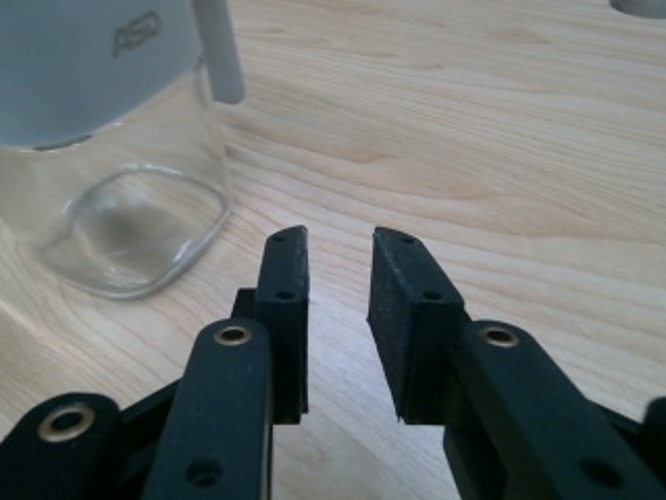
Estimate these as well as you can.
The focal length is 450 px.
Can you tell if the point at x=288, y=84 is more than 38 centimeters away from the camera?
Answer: no
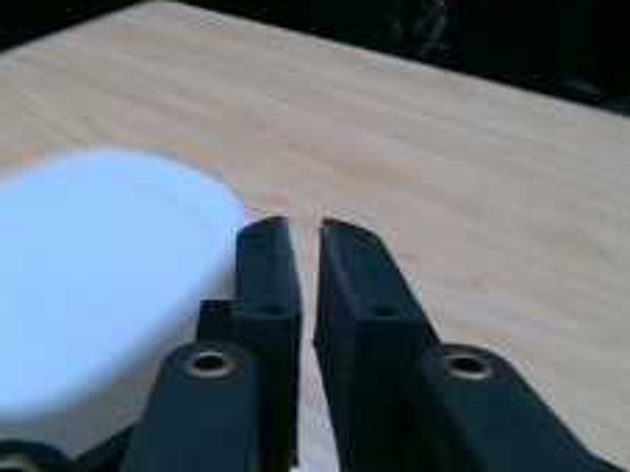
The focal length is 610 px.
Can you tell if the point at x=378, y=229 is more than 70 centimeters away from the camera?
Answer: no
